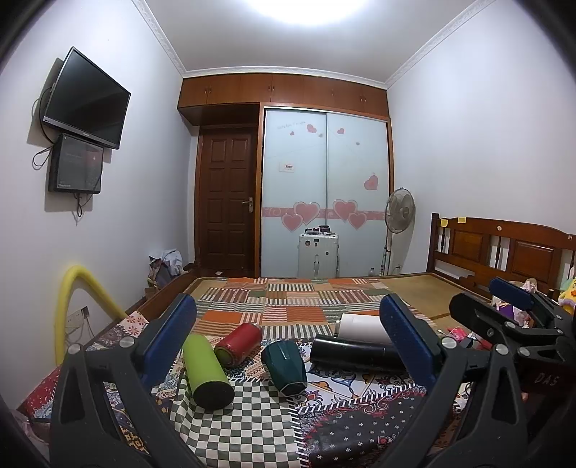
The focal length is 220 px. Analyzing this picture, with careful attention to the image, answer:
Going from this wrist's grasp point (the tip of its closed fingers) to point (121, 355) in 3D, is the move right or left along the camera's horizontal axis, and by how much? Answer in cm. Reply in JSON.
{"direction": "left", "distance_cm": 6.1}

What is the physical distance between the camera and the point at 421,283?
4.601 ft

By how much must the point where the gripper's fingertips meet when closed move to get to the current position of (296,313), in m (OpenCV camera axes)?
(0.037, 0.357, 0.885)

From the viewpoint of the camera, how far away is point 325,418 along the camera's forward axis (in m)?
0.238

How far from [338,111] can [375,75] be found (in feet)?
2.374

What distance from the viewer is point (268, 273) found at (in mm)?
2374

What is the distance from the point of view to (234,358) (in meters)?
0.354

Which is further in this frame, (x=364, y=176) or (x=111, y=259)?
(x=364, y=176)

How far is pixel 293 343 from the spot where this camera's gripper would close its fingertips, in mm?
291

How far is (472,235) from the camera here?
1.152 metres

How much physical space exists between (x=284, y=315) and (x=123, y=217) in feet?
4.530

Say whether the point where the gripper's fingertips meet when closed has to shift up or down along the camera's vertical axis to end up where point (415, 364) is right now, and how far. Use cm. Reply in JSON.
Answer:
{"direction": "down", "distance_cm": 2.0}

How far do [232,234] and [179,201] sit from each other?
83.6 cm

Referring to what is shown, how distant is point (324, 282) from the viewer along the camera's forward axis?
1480mm

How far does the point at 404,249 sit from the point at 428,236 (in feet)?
1.420

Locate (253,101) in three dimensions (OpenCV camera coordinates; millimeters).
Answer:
(-386, -1451, 2139)

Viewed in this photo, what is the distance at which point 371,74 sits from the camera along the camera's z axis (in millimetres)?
2032

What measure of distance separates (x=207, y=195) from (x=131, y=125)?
5.236ft

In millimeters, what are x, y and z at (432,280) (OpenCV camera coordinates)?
(1121, 382, 1428)

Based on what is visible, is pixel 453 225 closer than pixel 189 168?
Yes

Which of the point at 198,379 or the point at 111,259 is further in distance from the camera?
the point at 111,259

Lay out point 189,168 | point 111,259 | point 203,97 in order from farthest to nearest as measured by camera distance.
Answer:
point 189,168 → point 203,97 → point 111,259

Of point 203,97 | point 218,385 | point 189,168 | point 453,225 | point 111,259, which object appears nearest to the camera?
point 218,385

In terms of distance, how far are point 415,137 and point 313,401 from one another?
2.320m

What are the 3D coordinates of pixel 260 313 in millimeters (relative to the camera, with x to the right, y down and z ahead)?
(-135, 389, 1003)

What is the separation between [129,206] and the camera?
4.645 ft

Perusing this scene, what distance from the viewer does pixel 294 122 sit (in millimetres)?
2243
